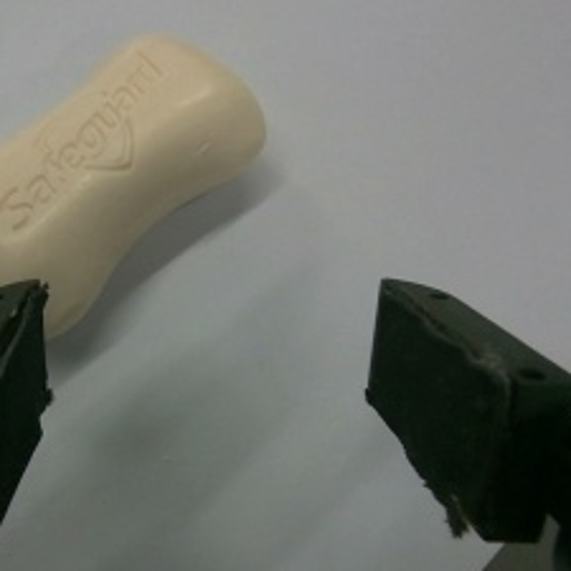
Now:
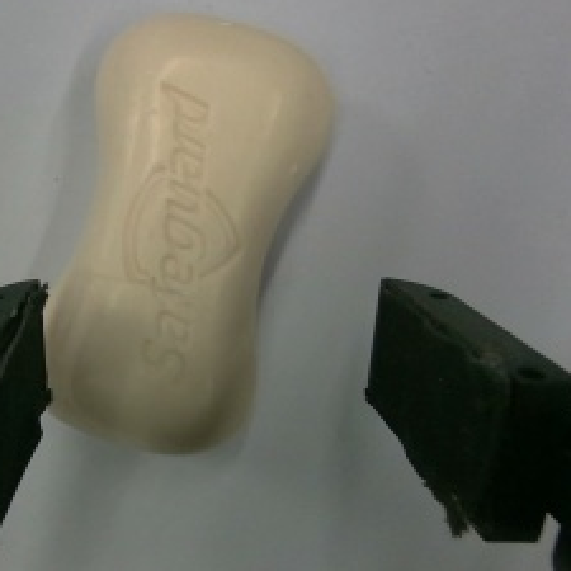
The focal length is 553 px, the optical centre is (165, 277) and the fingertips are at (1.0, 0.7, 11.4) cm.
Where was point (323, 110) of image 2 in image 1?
[249, 127]
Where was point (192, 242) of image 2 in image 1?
[95, 144]
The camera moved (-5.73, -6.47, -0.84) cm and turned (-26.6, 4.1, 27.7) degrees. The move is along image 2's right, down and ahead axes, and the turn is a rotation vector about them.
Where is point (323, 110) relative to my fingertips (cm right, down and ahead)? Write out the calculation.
Same point in image 1: (249, 127)
Lens distortion: small
With the camera's turn undone = (249, 127) rotated by (26.6, -4.1, -27.7) degrees = (52, -225)
Parallax in y = -225 - 110 = -335 px
Pixels from centre = -225 - 277 = -502 px
Depth = (focal length × move down - pixels from centre × move ahead) / parallax = (553 × (-6.47) - (-502) × (-0.84)) / (-335) = (-3577.91 - 421.68) / (-335) = -3999.59 / (-335) = 11.9 cm
Right of the camera = (x - centre x) × depth / focal length = (323 - 165) × 11.9 / 553 = 3.4 cm
Down from the camera = (y - centre y) × depth / focal length = (110 - 277) × 11.9 / 553 = -3.6 cm
Offset = (right, down, depth) - fingertips = (3.4, -3.6, 11.9) - (1.0, 0.7, 11.4) = (2.4, -4.3, 0.5) cm
Between the fingers? no
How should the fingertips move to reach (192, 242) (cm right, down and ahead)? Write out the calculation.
Same point in image 1: (95, 144)
Lens distortion: small
With the camera's turn undone = (95, 144) rotated by (26.6, -4.1, -27.7) degrees = (-108, -102)
Parallax in y = -102 - 242 = -344 px
Pixels from centre = -102 - 277 = -379 px
Depth = (focal length × move down - pixels from centre × move ahead) / parallax = (553 × (-6.47) - (-379) × (-0.84)) / (-344) = (-3577.91 - 318.36) / (-344) = -3896.27 / (-344) = 11.3 cm
Right of the camera = (x - centre x) × depth / focal length = (192 - 165) × 11.3 / 553 = 0.6 cm
Down from the camera = (y - centre y) × depth / focal length = (242 - 277) × 11.3 / 553 = -0.7 cm
Offset = (right, down, depth) - fingertips = (0.6, -0.7, 11.3) - (1.0, 0.7, 11.4) = (-0.4, -1.4, -0.1) cm
Between the fingers? maybe
